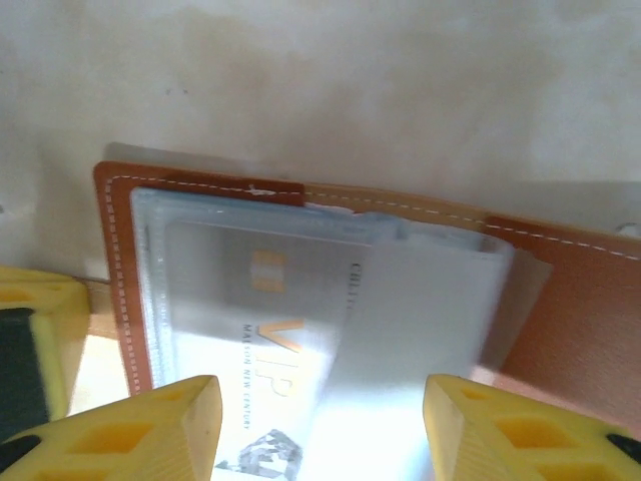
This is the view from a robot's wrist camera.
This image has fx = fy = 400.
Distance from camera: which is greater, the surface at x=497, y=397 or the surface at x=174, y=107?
My answer is the surface at x=174, y=107.
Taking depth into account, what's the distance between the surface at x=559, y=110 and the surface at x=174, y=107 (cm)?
That's roughly 9.1 cm.
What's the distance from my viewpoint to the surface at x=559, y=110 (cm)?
Looks like 8.6 cm.
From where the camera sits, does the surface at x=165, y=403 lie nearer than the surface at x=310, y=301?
yes
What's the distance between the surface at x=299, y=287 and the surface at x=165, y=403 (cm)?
4.0 cm or so.
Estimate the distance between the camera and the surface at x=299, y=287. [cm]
It's roughly 9.9 cm from the lens.
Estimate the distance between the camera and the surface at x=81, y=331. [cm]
Close to 11.9 cm.
